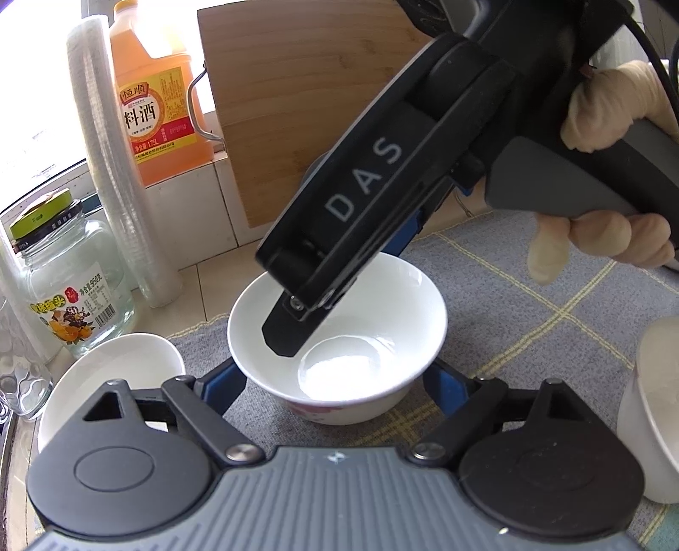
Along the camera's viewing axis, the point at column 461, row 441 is 6.2 cm out.
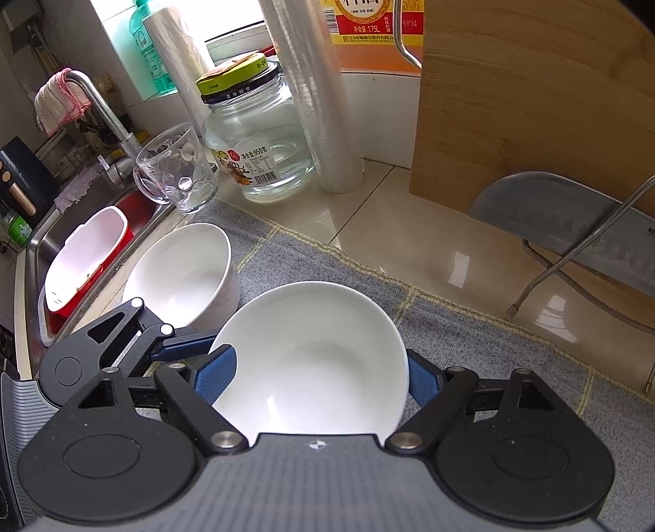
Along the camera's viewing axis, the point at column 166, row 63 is 25.9 cm out.
